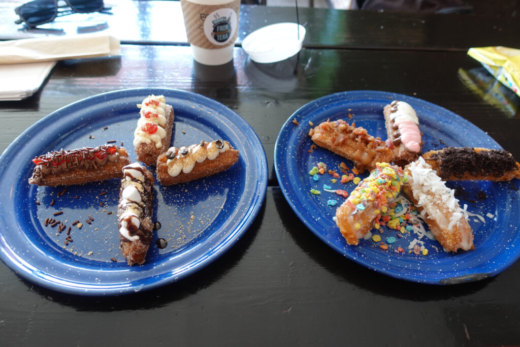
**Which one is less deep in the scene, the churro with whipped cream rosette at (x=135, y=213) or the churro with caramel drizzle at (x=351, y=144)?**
The churro with whipped cream rosette

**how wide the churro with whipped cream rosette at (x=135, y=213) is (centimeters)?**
3.1 centimeters

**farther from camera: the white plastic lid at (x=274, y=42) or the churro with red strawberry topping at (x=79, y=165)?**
The white plastic lid

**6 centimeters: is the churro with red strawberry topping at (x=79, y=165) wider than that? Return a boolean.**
False

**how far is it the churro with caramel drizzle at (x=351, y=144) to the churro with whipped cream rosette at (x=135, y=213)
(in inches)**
9.3 inches

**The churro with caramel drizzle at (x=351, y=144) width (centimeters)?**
3.7 centimeters

